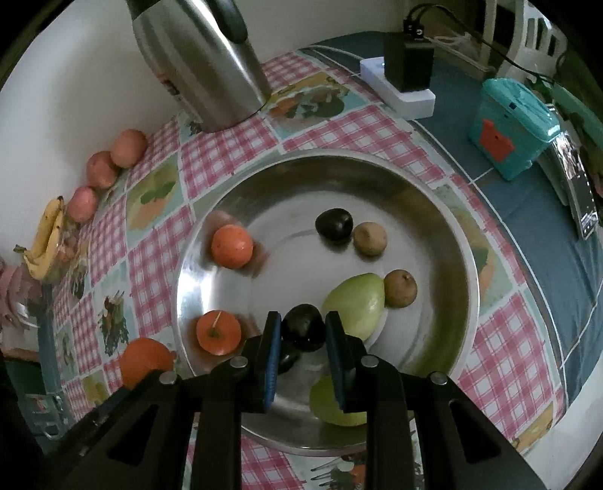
Is pixel (335, 291) nearer the camera than pixel (162, 91), or is it the reverse?
a: pixel (335, 291)
b: pixel (162, 91)
Answer: a
From this vantage point, how far off is pixel (242, 140)?
a: 435 millimetres
b: 137 millimetres
c: 775 millimetres
d: 244 millimetres
Answer: d
Is the distance from the camera to pixel (483, 175) smaller than the distance from the camera to pixel (298, 101)?
a: Yes
b: No
Answer: a
Out of pixel (182, 178) and pixel (307, 385), which is closer in?
a: pixel (182, 178)
b: pixel (307, 385)
Answer: b
